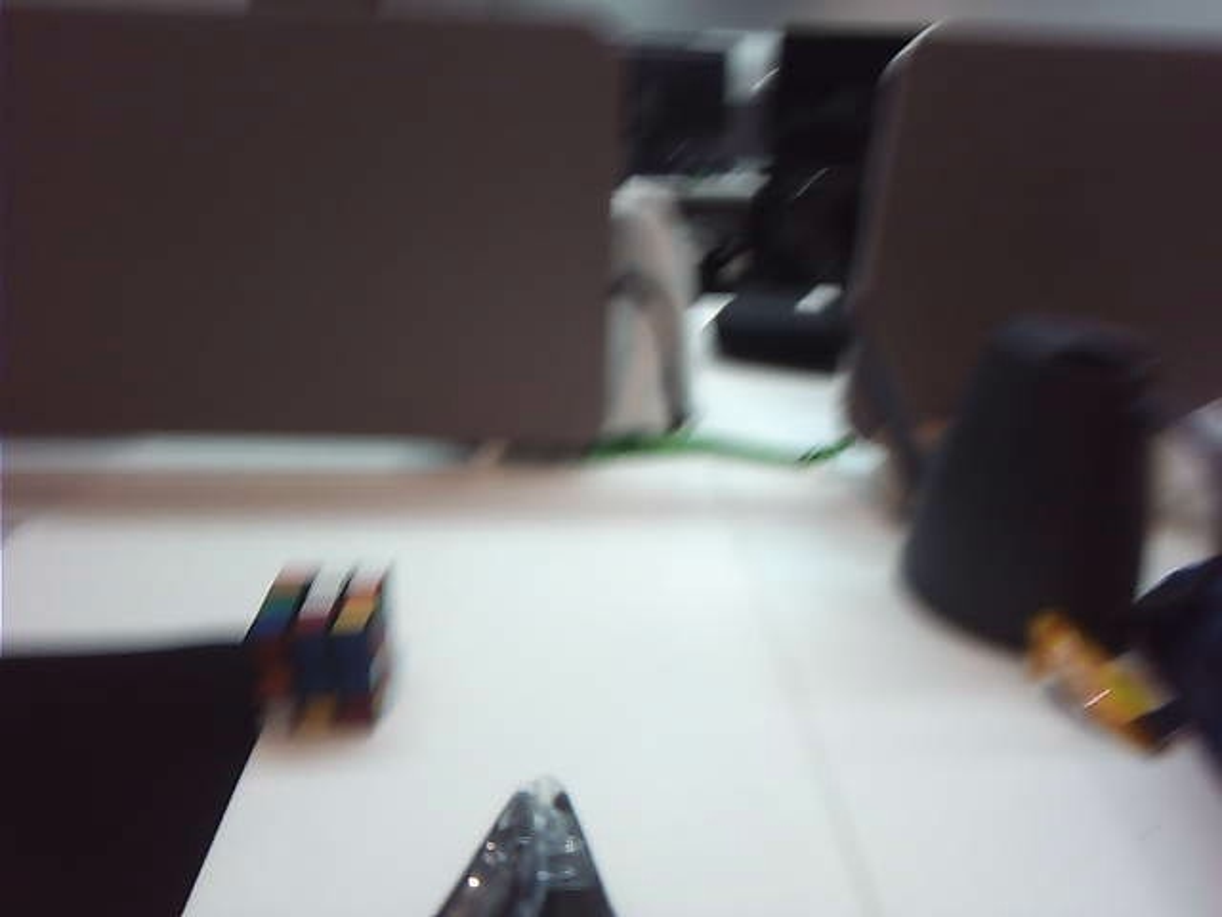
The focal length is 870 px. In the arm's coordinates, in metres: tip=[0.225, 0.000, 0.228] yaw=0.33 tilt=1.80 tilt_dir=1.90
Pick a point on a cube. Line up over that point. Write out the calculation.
Cube: at (321, 648)
Where the gripper would land: below the image
Offset right in the image ≈ -0.140 m
Offset up in the image ≈ 0.286 m
Image right, in the arm's axes = (cos(yaw), sin(yaw)) = (cos(0.33), sin(0.33)) = (0.946, 0.324)
Image up, in the arm's axes = (-sin(yaw), cos(yaw)) = (-0.324, 0.946)
Move = offset right * image right + offset up * image up = -0.140 * (0.946, 0.324) + 0.286 * (-0.324, 0.946) = (-0.225, 0.225) m
Target = tip + move = (0.225, 0.000) + (-0.225, 0.225) = (0.000, 0.225) m
Length of the move = sqrt((-0.225)^2 + 0.225^2) = 0.318 m
Lined up to begin with (within 0.02 m)? 0.318 >= 0.02, so no
